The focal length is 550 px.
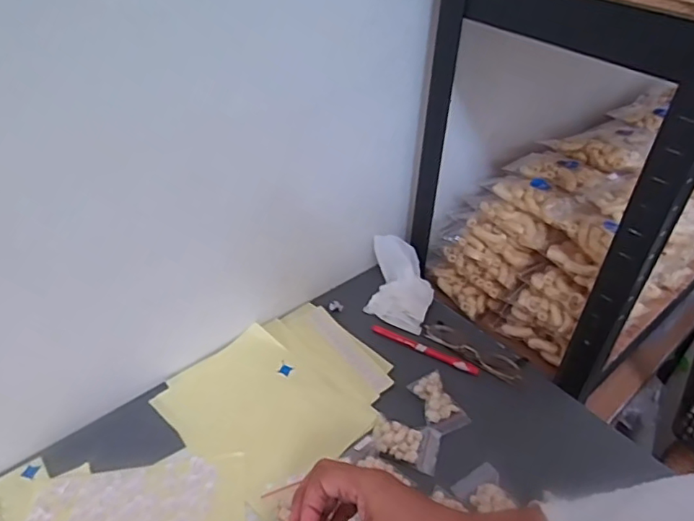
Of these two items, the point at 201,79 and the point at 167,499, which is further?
the point at 201,79

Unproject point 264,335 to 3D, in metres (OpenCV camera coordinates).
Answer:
(-0.106, 0.097, 0.702)

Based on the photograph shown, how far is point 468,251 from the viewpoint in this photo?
0.784 metres

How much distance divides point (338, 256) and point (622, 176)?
0.402 m

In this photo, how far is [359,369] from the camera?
0.679 meters

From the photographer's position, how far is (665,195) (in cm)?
50.4

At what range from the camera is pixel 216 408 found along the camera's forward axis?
2.056 feet

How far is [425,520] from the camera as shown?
38.1cm

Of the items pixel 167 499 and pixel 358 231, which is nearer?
pixel 167 499

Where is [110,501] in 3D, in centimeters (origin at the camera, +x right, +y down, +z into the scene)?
(-23.4, 23.8, 54.2)

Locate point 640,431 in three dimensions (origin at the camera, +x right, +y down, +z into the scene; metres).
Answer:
(0.784, 0.457, 1.460)

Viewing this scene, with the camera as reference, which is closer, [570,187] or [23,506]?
[23,506]

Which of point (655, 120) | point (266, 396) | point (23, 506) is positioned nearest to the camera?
point (23, 506)

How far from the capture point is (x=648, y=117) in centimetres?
93.3

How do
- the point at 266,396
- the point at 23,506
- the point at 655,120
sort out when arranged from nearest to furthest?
1. the point at 23,506
2. the point at 266,396
3. the point at 655,120

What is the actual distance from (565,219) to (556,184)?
0.342 feet

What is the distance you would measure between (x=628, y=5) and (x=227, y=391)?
558 mm

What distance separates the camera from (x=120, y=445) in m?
0.591

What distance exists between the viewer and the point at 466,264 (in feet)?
2.598

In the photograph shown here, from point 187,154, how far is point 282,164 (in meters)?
0.132

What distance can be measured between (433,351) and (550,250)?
0.192 metres

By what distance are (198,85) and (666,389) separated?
4.662 feet

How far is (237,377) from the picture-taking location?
657mm
